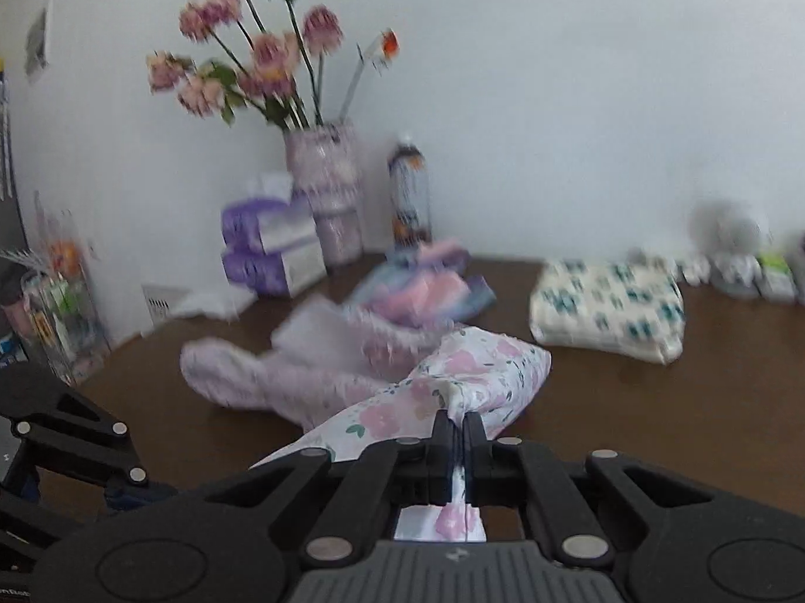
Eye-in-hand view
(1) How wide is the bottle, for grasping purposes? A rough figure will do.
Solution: 6 cm.
